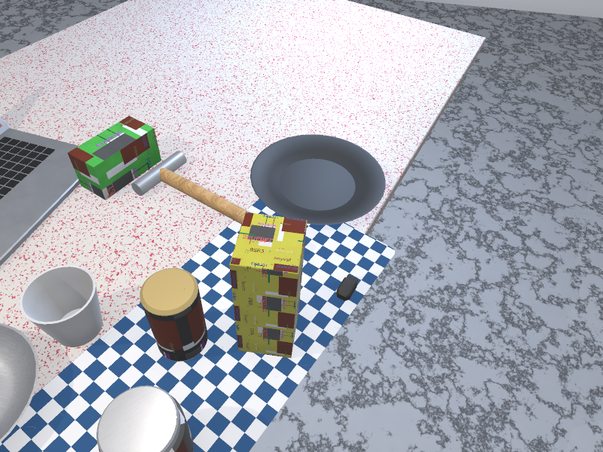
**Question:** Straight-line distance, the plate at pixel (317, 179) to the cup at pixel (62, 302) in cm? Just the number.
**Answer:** 46.2

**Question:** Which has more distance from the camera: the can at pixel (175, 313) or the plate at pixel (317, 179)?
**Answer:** plate

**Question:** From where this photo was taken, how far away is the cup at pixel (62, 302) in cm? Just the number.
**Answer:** 60.9

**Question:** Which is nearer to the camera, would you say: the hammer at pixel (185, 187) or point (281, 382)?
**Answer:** point (281, 382)

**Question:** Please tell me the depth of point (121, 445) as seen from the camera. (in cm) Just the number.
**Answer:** 42.5

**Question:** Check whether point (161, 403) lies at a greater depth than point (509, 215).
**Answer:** No

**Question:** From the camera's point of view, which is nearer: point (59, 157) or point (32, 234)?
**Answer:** point (32, 234)

